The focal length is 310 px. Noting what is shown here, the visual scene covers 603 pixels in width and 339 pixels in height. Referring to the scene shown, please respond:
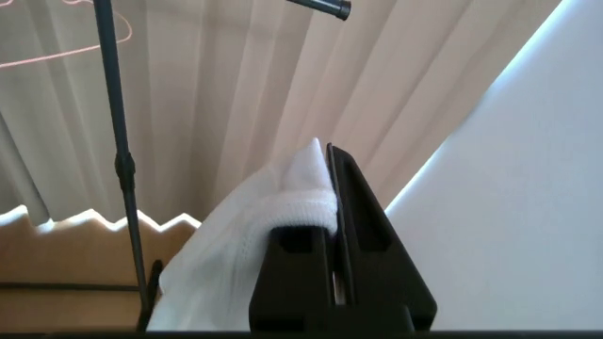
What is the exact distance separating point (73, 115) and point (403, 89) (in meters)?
1.017

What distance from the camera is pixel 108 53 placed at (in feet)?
1.377

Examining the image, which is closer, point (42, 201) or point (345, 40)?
point (345, 40)

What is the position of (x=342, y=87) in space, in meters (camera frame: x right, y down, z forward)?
(0.130, -0.247, 0.916)

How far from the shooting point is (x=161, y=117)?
95.3 cm

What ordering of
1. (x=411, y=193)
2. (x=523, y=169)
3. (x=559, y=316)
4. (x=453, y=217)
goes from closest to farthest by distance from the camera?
1. (x=559, y=316)
2. (x=523, y=169)
3. (x=453, y=217)
4. (x=411, y=193)

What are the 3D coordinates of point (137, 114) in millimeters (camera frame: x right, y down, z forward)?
(-506, -174, 958)

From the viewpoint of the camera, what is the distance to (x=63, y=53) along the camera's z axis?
2.583 ft

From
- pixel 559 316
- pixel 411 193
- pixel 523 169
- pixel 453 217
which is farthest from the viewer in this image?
pixel 411 193

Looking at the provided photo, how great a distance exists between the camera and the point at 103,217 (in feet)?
4.310

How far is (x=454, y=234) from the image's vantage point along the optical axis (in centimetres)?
104.3

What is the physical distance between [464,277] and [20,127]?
144.7cm

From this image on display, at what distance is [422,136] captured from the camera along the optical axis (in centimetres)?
109.4

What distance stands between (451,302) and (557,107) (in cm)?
66.3

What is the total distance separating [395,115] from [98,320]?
4.127 ft

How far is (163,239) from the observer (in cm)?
135.2

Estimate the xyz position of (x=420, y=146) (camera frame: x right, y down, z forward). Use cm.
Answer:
(45.0, -8.7, 113.3)

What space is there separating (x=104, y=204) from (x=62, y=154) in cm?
27.1

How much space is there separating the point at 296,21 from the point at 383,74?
0.977ft

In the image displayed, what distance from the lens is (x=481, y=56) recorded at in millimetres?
870

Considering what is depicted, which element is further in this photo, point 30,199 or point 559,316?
point 30,199

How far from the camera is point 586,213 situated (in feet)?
2.273

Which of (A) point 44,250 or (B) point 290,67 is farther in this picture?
(A) point 44,250
